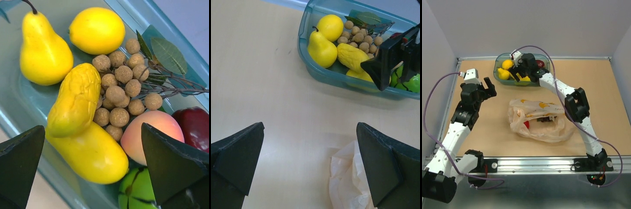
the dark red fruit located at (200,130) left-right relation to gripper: Right
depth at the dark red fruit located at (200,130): 9 inches
